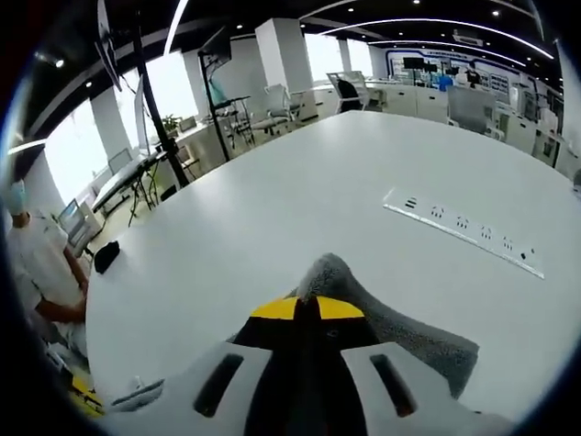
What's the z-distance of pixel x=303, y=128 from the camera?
65.0 centimeters
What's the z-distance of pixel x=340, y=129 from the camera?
56.1 centimeters
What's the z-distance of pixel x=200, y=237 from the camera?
29.3 centimeters
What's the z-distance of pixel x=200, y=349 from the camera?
15.1 centimeters
